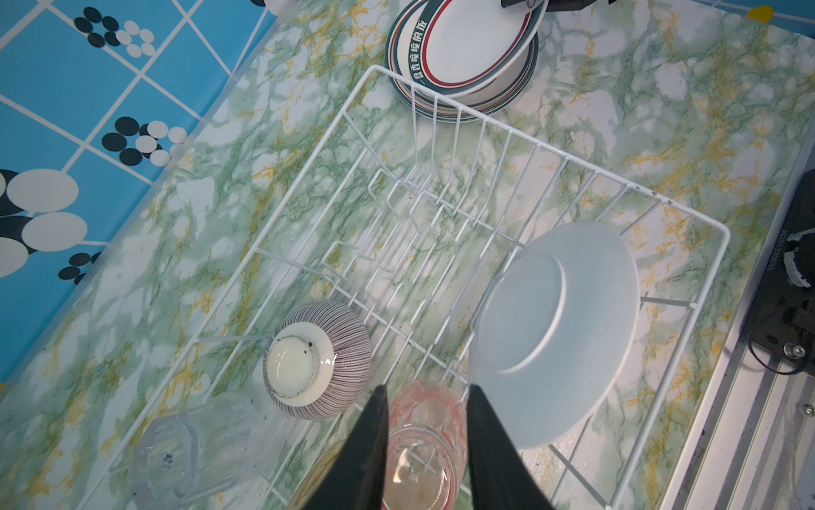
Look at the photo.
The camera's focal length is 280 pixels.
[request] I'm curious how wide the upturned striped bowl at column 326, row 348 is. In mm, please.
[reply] 100 mm
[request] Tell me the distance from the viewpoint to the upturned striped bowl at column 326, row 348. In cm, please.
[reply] 26.8 cm
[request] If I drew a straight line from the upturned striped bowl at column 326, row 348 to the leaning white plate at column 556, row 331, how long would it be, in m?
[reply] 0.201 m
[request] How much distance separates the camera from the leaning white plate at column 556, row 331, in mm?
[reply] 187 mm
